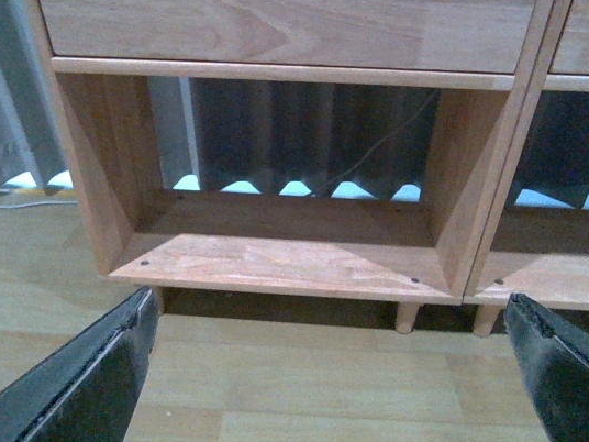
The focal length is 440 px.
farther from camera: pixel (30, 202) or pixel (533, 275)? pixel (30, 202)
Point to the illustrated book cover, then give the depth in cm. not in view
Give the pixel coordinates of the light wood floor. (304, 405)
How far is pixel (412, 220) from me, looking through this camera, in cm? Digits only. 89.1
